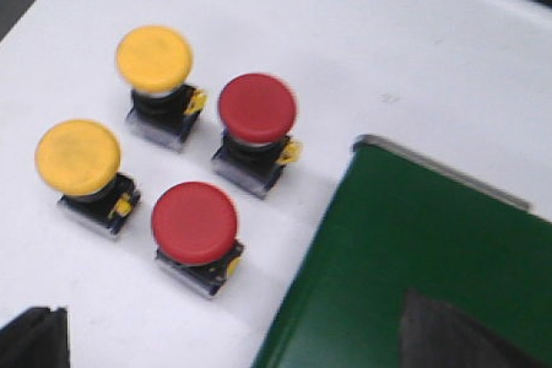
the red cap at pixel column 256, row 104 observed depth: 28.8 centimetres
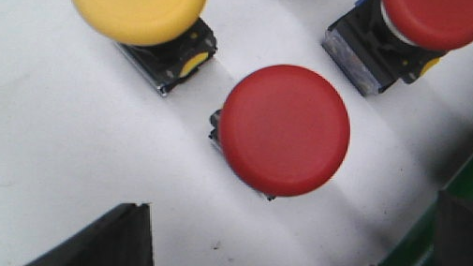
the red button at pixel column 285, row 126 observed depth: 13.0 centimetres
